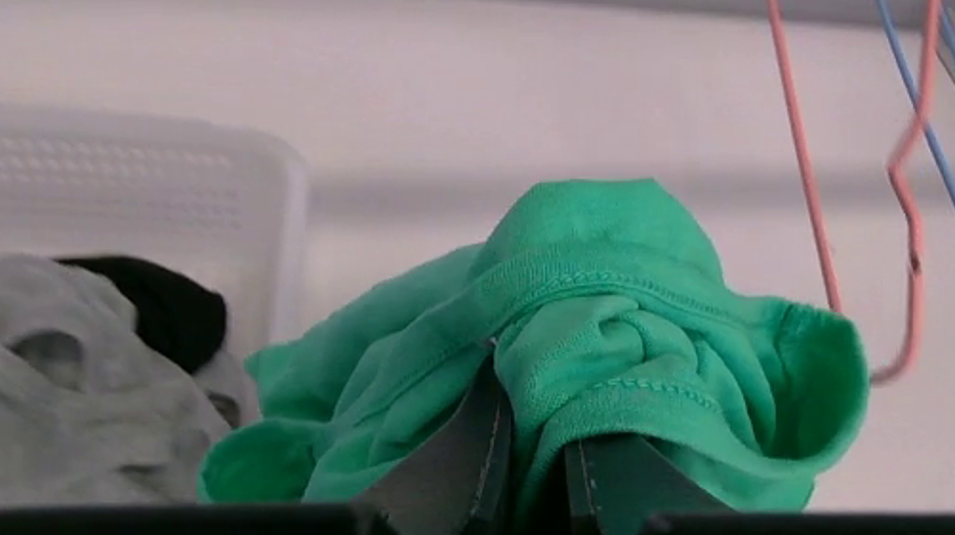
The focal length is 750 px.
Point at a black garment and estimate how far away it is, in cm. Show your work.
Pixel: (180, 313)
Opposite edges: (86, 257), (222, 345)
Span in the image = sqrt((222 - 86)^2 + (345 - 257)^2) = 162 px
Actual span: about 9.2 cm
Distance = focal length * actual span / span in the image = 750 * 9.2 / 162 = 42.6 cm
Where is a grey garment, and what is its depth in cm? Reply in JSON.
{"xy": [61, 412], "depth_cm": 33.4}
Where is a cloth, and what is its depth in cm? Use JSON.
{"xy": [595, 294], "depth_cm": 13.0}
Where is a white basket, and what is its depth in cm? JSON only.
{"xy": [201, 198], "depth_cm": 49.3}
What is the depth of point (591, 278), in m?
0.130
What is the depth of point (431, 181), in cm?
60.3
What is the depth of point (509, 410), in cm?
11.1
